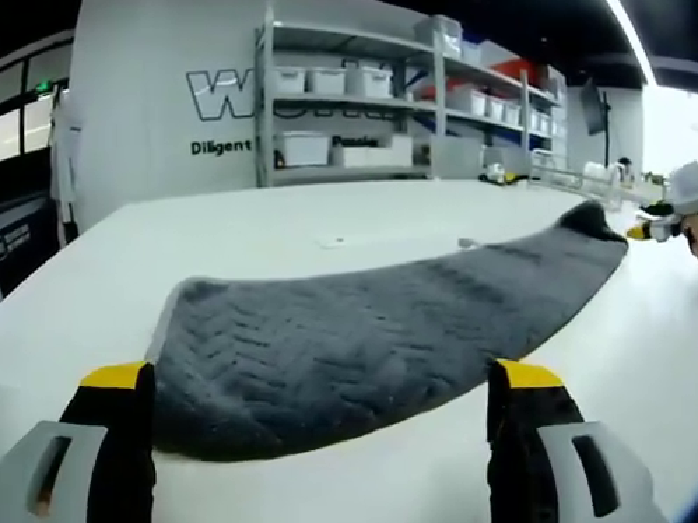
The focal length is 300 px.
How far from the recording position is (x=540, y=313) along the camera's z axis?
0.735 ft

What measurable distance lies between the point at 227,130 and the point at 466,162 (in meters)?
2.04

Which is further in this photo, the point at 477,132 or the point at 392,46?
the point at 477,132

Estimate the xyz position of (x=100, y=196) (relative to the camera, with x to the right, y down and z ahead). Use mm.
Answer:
(-2011, -489, 1742)

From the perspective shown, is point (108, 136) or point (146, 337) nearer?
point (146, 337)

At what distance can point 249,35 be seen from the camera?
1945mm

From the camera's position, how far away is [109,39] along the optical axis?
1.29 metres

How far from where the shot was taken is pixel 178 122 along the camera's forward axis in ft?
6.42

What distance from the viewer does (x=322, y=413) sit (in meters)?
0.13

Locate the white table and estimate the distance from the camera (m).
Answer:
(244, 231), 0.464 m

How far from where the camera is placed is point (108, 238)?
0.41m

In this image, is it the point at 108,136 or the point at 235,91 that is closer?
the point at 108,136

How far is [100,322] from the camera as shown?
19.4 cm

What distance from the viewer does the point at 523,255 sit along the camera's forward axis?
1.143ft

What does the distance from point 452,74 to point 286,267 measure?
137.69 inches

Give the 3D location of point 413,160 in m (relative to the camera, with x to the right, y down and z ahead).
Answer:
(0.636, -0.963, 2.707)

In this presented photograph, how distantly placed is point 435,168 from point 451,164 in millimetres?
179

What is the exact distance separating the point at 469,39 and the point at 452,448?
444.0cm
